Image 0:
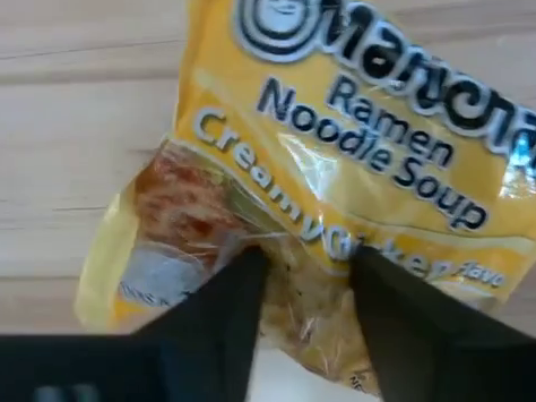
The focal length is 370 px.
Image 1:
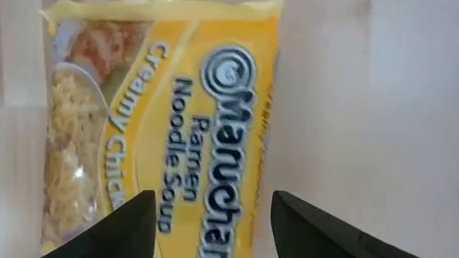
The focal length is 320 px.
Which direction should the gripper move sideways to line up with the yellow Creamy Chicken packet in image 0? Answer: right
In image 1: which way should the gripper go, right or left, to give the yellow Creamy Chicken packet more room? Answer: right
